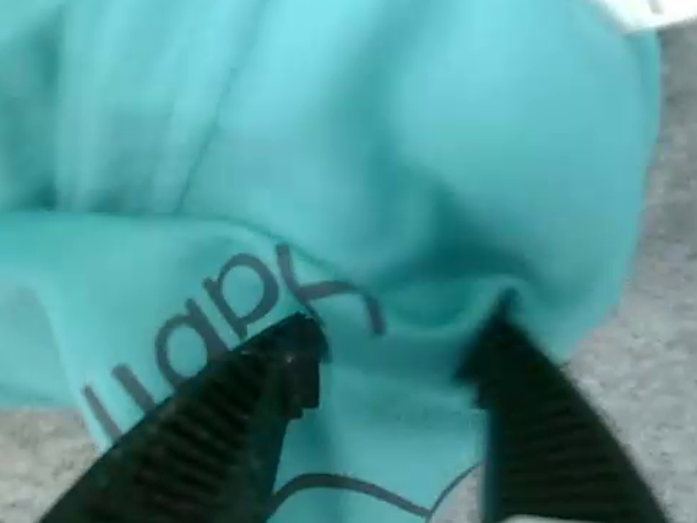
Point <317, 364> or point <3, 444>: which one is nearer the camera?
The nearer one is point <317, 364>.

In this picture, how far from the camera is point <165, 236>?
It's roughly 12.9 cm from the lens.

what depth is point <492, 254> at
It's 13.0 cm away.

